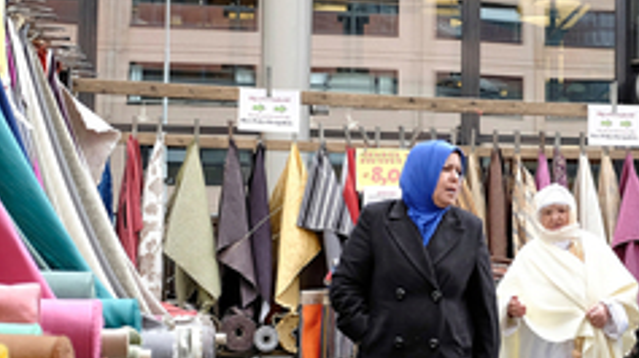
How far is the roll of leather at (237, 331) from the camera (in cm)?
671.1
